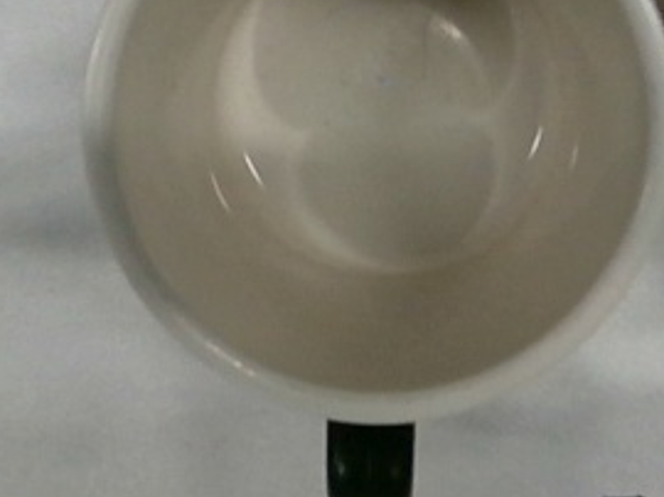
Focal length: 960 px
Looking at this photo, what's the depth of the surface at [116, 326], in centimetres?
Maybe 23.2 centimetres.

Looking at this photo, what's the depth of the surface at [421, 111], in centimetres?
Maybe 20.8 centimetres.

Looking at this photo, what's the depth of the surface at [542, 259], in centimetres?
Maybe 20.3 centimetres.

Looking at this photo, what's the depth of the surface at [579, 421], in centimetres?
Maybe 22.6 centimetres.

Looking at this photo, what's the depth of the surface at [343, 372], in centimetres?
Maybe 18.5 centimetres.

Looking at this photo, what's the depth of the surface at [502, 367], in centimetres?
Maybe 19.0 centimetres.

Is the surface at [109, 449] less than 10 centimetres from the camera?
No

